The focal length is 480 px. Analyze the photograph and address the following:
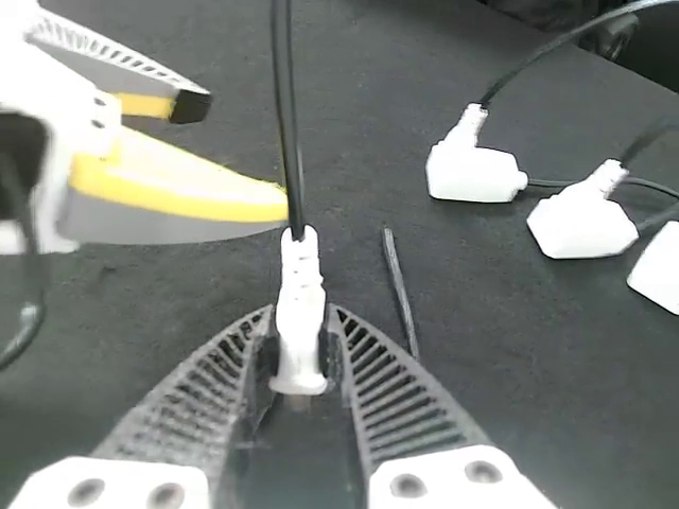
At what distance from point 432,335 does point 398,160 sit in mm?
121

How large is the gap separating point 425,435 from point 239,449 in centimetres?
3.4

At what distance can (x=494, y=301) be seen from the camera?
0.249 meters

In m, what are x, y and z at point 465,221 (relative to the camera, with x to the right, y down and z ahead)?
(0.076, -0.015, 0.280)

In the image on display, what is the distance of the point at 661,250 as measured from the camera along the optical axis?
26.2 centimetres

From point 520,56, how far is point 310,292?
13.51 inches

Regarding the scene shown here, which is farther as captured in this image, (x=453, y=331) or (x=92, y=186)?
(x=453, y=331)

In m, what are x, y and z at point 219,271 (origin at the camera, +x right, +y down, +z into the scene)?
(-0.059, 0.013, 0.250)

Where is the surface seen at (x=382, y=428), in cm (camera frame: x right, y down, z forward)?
(0.9, 3.3, 8.9)

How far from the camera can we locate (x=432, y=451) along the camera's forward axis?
0.275 ft

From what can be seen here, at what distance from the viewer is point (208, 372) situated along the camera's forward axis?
0.101 meters

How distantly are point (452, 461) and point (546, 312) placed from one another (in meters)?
0.193

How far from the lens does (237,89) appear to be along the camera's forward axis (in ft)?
1.109

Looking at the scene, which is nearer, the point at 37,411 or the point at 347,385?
the point at 347,385

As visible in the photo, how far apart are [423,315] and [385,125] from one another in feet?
0.469

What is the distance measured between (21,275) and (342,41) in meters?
0.277

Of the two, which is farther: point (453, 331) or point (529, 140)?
point (529, 140)

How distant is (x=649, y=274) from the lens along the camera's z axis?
0.256 meters

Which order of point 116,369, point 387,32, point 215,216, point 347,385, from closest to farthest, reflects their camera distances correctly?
point 347,385, point 215,216, point 116,369, point 387,32

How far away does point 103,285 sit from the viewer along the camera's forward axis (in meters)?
0.242

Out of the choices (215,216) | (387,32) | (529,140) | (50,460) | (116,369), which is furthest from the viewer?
(387,32)

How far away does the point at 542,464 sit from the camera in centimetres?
20.5

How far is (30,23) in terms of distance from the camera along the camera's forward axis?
5.68 inches
